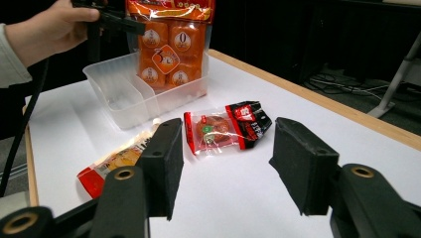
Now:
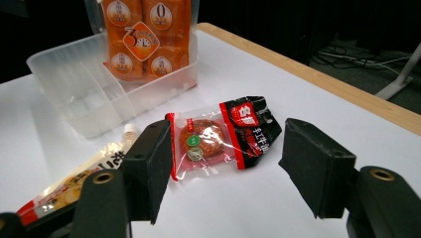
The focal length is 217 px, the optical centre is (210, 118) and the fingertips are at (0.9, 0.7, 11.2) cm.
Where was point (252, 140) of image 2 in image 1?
[250, 130]
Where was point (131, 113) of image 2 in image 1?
[156, 112]
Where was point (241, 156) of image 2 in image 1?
[243, 140]
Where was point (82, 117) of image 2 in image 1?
[122, 112]
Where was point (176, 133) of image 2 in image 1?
[193, 125]
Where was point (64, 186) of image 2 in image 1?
[112, 157]
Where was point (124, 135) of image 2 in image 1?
[153, 126]
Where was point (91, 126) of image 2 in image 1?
[127, 119]
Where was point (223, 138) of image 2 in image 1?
[229, 128]
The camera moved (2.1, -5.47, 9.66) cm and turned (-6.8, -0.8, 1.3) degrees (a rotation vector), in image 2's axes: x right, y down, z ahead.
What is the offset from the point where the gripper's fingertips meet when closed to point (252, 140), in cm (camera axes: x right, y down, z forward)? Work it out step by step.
Same point in image 1: (250, 130)
Lens distortion: small
With the camera's turn undone = (250, 130) rotated by (6.8, 0.8, -1.3) degrees = (253, 103)
Parallax in y = 103 − 140 = -37 px
Pixels from centre = 103 − 118 = -15 px
Depth = (focal length × move down − pixels from centre × move ahead) / parallax = (217 × (-5.47) − (-15) × 9.66) / (-37) = (-1186.99 − (-144.9)) / (-37) = -1042.09 / (-37) = 28.2 cm
Right of the camera = (x − centre x) × depth / focal length = (252 − 210) × 28.2 / 217 = 5.5 cm
Down from the camera = (y − centre y) × depth / focal length = (140 − 118) × 28.2 / 217 = 2.9 cm
Offset = (right, down, depth) − fingertips = (5.5, 2.9, 28.2) − (0.9, 0.7, 11.2) = (4.6, 2.2, 17.0) cm
If I closed now, would that point be between the fingertips? no
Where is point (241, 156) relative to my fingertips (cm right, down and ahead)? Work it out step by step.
Same point in image 1: (243, 140)
Lens distortion: small
With the camera's turn undone = (243, 140) rotated by (6.8, 0.8, -1.3) degrees = (246, 113)
Parallax in y = 113 − 156 = -43 px
Pixels from centre = 113 − 118 = -5 px
Depth = (focal length × move down − pixels from centre × move ahead) / parallax = (217 × (-5.47) − (-5) × 9.66) / (-43) = (-1186.99 − (-48.3)) / (-43) = -1138.69 / (-43) = 26.5 cm
Right of the camera = (x − centre x) × depth / focal length = (241 − 210) × 26.5 / 217 = 3.8 cm
Down from the camera = (y − centre y) × depth / focal length = (156 − 118) × 26.5 / 217 = 4.6 cm
Offset = (right, down, depth) − fingertips = (3.8, 4.6, 26.5) − (0.9, 0.7, 11.2) = (2.9, 3.9, 15.3) cm
If I closed now, would that point be between the fingertips? no
